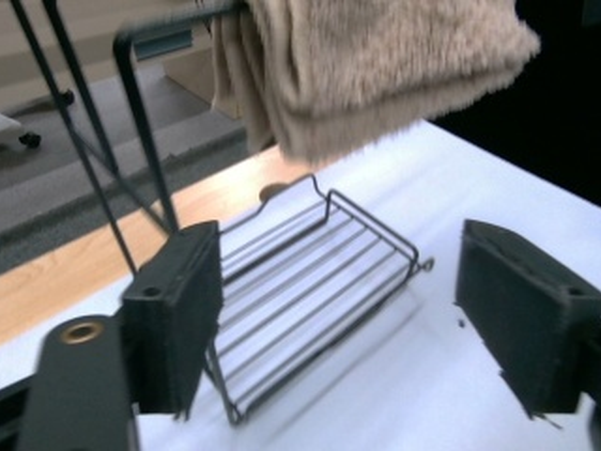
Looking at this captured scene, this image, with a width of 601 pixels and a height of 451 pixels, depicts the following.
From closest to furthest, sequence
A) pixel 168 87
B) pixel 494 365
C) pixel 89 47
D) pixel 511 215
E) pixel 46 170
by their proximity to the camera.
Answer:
1. pixel 494 365
2. pixel 511 215
3. pixel 89 47
4. pixel 46 170
5. pixel 168 87

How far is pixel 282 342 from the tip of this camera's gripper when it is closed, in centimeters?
23.6

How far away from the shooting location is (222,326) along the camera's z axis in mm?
339

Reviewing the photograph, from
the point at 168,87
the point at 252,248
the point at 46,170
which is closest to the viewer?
the point at 252,248

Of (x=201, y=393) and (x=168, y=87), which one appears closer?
(x=201, y=393)

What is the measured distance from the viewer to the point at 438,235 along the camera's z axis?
427mm

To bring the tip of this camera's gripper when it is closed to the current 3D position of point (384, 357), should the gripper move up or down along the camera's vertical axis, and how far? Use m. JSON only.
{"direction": "down", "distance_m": 0.098}

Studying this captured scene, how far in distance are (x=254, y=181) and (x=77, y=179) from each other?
1170mm

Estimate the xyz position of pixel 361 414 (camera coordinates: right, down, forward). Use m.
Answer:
(0.044, 0.136, 0.293)

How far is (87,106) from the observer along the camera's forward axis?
0.16 meters

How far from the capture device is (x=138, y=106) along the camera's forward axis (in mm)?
113

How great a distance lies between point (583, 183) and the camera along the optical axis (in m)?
1.12

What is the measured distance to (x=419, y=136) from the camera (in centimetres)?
56.5

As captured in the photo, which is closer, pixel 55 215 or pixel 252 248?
pixel 252 248

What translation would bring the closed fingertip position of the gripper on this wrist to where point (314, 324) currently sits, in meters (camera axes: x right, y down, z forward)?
(0.003, 0.076, 0.231)

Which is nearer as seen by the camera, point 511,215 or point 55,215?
point 511,215

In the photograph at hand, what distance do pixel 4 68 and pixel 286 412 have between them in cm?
126.1

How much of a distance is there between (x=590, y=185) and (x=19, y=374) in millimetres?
1309

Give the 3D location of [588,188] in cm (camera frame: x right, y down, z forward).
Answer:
(79.1, -10.0, 111.7)

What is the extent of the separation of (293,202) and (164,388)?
38.3 centimetres

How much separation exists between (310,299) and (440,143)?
31.7 cm

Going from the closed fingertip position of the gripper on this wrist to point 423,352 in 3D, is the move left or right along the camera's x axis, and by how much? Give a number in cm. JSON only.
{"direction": "right", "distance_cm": 9.1}

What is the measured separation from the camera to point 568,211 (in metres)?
0.46

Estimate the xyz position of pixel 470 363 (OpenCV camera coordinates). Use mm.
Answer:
(135, 110, 324)

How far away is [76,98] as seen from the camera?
178.9 centimetres

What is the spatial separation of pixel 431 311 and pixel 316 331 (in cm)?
10.4

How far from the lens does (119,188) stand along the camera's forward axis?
1.38m
